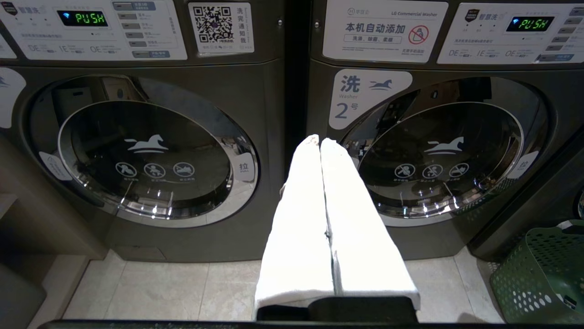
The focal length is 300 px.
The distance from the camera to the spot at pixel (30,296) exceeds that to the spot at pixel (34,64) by 48.0 cm.
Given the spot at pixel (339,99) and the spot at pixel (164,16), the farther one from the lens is the spot at pixel (339,99).
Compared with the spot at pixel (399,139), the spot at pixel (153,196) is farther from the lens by 14.2 cm.
